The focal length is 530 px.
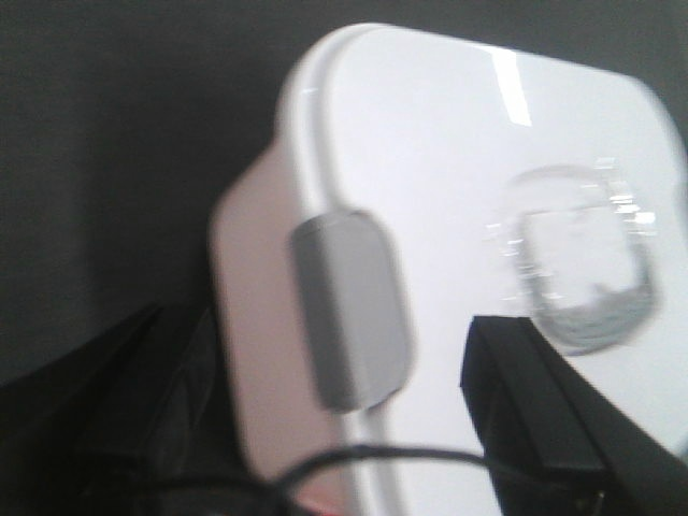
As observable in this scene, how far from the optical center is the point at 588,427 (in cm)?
7.8

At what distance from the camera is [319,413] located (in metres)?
0.199

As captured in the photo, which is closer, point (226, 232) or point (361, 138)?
point (361, 138)

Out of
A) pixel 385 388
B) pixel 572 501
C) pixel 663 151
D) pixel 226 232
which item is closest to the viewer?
pixel 572 501

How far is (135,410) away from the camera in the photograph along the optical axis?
78 millimetres

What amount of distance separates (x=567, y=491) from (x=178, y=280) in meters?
0.267

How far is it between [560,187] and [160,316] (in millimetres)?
244

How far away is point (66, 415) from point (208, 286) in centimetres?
25.1

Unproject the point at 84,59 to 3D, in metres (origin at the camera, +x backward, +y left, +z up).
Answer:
(-0.322, 0.149, 0.105)

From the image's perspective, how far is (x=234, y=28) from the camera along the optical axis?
0.392m

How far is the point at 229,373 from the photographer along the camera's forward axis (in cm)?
29.5

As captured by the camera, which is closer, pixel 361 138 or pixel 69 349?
pixel 361 138

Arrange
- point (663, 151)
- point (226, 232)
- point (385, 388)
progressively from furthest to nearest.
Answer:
point (663, 151)
point (226, 232)
point (385, 388)

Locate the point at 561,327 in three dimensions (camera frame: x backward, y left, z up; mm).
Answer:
(-251, -108, -44)

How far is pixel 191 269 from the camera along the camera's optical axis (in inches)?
12.46

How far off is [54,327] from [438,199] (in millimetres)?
200

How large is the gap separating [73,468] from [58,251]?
24.0cm

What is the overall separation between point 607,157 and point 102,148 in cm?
29.8

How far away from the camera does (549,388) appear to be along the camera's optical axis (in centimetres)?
8.7

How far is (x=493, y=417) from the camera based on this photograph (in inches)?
3.69

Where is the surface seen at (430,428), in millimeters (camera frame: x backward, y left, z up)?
(-194, -36, -71)

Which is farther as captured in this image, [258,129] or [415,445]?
[258,129]

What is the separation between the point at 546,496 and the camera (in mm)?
76
